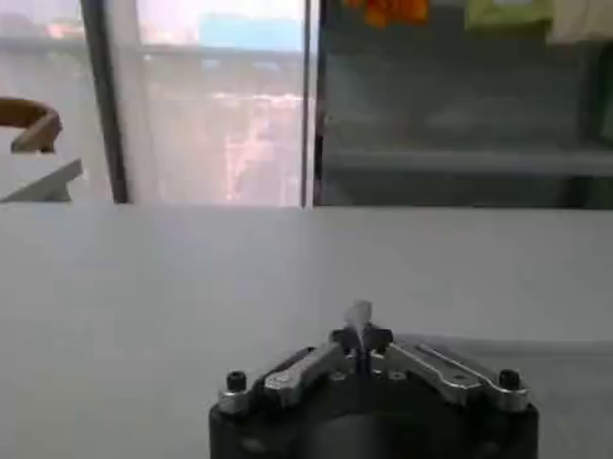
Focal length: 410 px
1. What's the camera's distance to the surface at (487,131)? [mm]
1238 millimeters.
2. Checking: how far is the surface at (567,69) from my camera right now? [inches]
49.7 inches.
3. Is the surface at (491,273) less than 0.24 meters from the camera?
No.
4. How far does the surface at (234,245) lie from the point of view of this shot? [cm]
35.4 centimeters.
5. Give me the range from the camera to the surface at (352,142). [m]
1.046 meters.
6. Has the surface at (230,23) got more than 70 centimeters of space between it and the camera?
Yes.
